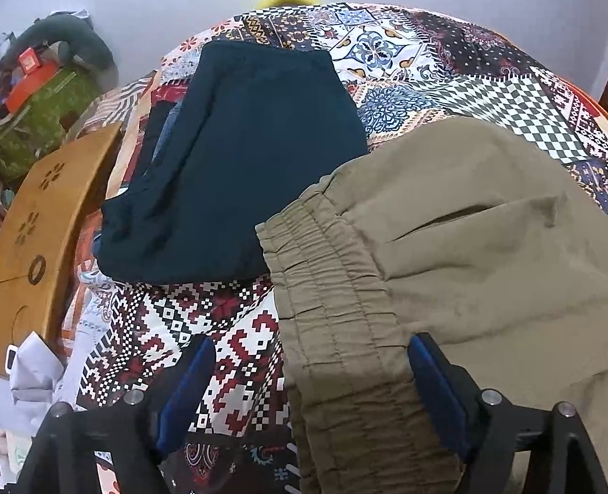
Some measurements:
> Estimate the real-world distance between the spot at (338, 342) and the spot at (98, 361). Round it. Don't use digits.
twenty-two centimetres
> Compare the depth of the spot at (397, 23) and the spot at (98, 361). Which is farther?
the spot at (397, 23)
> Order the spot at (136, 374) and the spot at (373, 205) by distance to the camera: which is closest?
the spot at (373, 205)
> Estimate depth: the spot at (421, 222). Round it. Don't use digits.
fourteen centimetres
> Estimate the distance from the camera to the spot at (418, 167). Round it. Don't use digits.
seventeen centimetres
